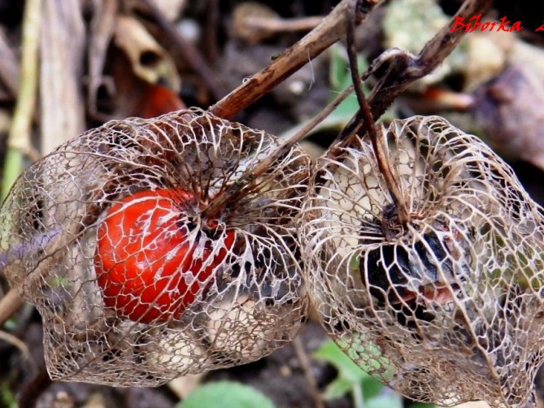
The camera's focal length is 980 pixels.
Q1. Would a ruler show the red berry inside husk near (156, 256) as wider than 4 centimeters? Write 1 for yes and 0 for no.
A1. 0

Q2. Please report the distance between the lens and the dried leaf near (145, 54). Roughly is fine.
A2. about 17 centimeters

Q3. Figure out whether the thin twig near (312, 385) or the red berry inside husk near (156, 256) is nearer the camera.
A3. the red berry inside husk

